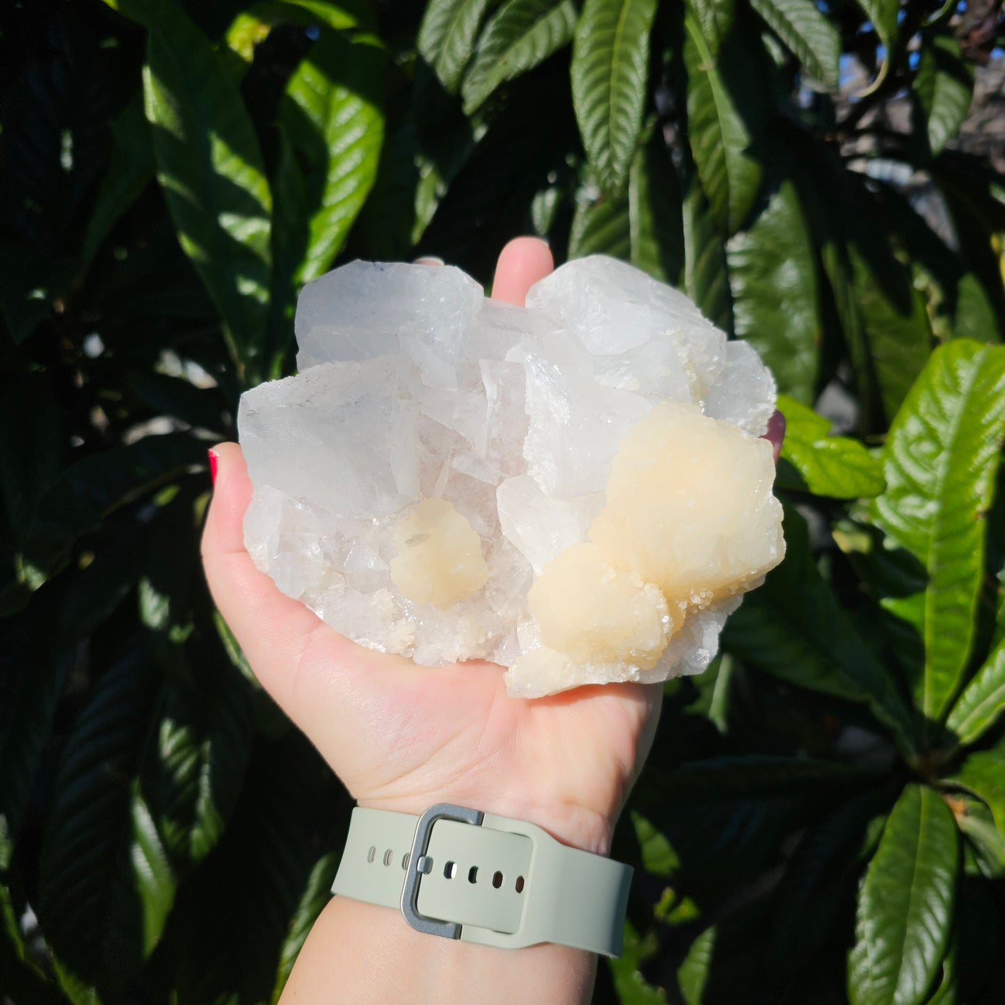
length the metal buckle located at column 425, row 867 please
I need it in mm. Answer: 26 millimetres.
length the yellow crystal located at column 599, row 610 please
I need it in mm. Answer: 29 millimetres.
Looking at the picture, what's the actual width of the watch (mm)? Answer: 26 millimetres.
